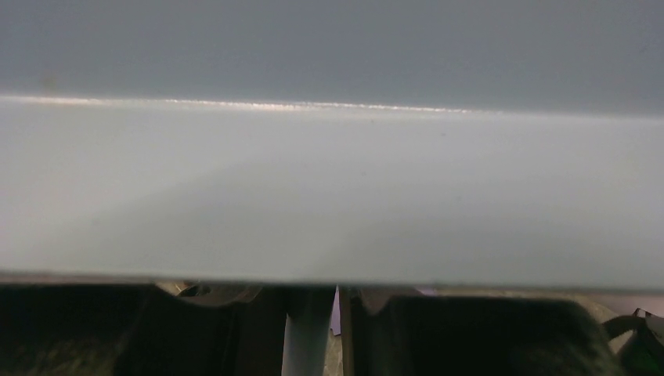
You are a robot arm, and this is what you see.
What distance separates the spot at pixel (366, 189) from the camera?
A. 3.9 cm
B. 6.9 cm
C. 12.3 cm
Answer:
B.
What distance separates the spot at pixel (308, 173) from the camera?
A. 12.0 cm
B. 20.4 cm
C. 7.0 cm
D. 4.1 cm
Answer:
C.
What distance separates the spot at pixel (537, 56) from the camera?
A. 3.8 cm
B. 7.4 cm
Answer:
B.
